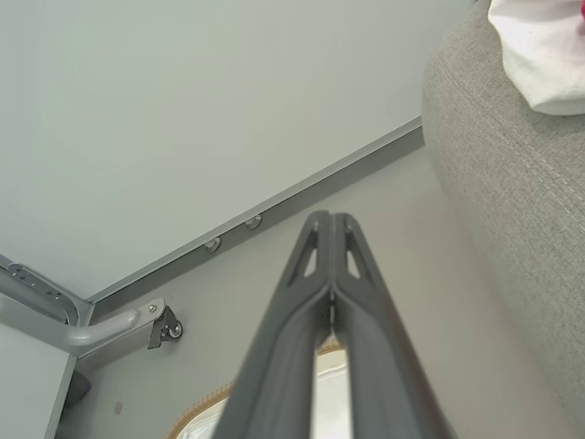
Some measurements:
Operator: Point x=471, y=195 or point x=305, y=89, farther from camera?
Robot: point x=305, y=89
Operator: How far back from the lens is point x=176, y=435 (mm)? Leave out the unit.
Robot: 486
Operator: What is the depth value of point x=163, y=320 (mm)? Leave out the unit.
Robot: 782
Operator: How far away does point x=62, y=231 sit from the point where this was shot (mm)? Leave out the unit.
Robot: 795
